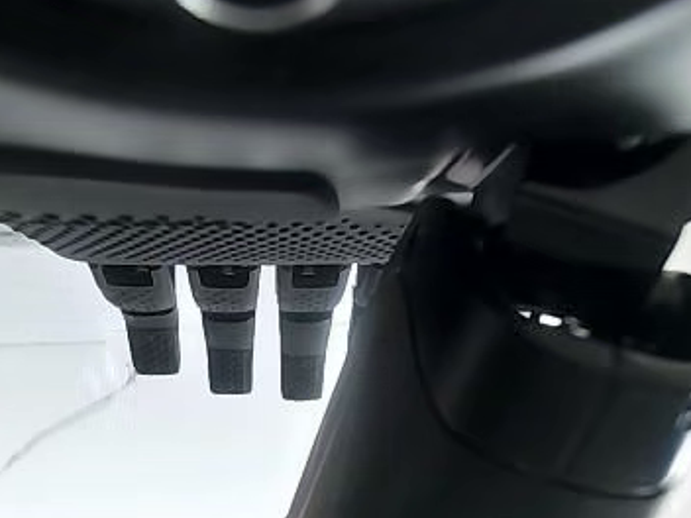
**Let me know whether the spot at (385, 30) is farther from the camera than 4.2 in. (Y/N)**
N

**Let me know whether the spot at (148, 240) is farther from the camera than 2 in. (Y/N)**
Y

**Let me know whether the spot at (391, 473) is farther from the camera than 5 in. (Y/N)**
N

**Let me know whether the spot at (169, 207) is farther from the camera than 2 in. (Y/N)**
Y

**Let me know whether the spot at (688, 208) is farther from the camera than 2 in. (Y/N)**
Y

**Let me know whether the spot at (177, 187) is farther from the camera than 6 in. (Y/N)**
N

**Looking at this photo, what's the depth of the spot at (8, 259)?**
approximately 20.8 in

